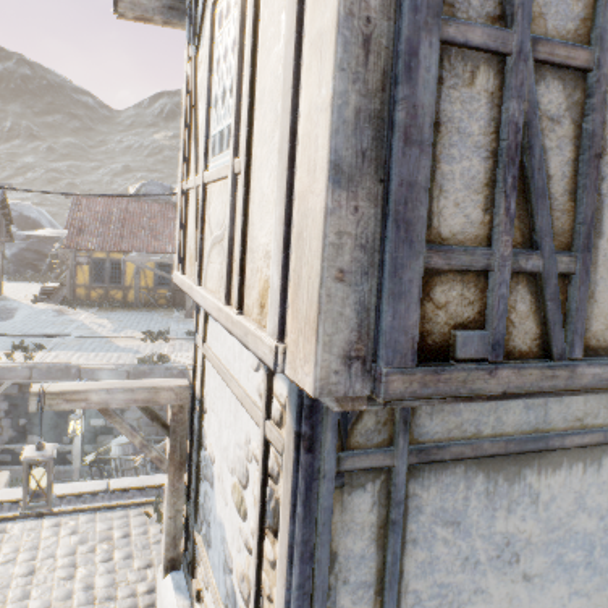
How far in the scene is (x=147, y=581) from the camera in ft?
22.8

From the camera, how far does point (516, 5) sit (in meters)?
2.08

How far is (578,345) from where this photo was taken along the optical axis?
8.13ft

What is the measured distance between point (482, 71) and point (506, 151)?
34 centimetres

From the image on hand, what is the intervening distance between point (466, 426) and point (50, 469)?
379 cm

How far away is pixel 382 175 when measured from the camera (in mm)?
2056

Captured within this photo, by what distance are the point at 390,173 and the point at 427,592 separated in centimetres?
248

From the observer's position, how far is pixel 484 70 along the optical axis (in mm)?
2111

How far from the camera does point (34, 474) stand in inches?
191

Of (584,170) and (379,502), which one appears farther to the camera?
(379,502)

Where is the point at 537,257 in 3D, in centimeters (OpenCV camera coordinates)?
(101, -21, 233)

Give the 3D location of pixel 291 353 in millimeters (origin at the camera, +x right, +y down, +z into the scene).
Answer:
(-61, 208, 2329)

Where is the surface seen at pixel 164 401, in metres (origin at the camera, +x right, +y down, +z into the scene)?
(-1.43, 0.97, 5.27)

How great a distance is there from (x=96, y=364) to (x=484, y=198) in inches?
620

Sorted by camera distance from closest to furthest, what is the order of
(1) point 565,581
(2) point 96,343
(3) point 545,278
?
(3) point 545,278, (1) point 565,581, (2) point 96,343

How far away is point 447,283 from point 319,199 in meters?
0.65

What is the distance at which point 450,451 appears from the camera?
307 centimetres

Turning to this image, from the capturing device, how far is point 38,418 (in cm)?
1560

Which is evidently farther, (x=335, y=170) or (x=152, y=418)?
(x=152, y=418)

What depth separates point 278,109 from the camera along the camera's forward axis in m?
2.50

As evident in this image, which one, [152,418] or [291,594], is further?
[152,418]

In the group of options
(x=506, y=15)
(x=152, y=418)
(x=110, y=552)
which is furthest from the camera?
(x=110, y=552)

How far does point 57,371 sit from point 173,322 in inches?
327
